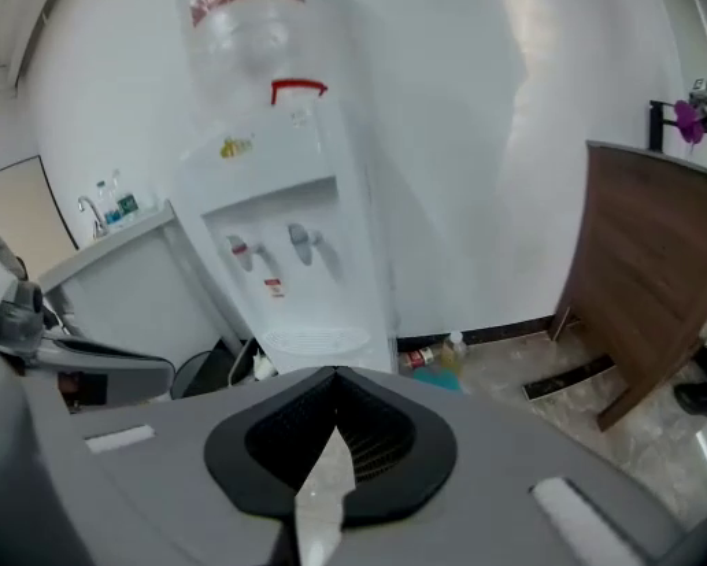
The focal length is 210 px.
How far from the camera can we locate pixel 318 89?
245 mm

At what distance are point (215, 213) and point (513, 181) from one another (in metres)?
0.676

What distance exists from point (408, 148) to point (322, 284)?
1.213 ft

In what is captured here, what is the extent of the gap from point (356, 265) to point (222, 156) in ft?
0.798

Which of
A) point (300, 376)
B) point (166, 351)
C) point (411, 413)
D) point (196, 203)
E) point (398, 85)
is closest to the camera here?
point (411, 413)

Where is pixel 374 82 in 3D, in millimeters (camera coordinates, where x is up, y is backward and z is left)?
(435, -337, -55)

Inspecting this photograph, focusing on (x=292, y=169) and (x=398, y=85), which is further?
(x=398, y=85)

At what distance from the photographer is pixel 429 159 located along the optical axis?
16.92 inches

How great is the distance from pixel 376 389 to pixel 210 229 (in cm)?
35.7

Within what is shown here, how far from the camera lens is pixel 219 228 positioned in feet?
1.007

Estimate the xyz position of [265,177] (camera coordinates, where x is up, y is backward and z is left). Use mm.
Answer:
(135, -231, 113)

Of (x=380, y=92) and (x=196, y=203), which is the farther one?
(x=380, y=92)

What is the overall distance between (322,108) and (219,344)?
0.999m

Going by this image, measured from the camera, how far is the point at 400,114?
375mm

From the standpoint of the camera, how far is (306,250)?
0.899 ft

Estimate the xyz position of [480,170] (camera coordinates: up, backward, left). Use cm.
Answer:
(26.9, -42.9, -31.9)

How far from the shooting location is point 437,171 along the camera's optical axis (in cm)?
44.5

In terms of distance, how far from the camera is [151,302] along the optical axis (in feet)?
1.726

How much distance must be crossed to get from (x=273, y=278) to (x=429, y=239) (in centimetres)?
41.6

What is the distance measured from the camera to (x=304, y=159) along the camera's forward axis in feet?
0.706

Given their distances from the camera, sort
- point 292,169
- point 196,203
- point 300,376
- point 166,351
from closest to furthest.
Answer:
point 300,376, point 292,169, point 196,203, point 166,351

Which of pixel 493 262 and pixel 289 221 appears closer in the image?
pixel 289 221

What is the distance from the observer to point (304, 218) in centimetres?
29.3
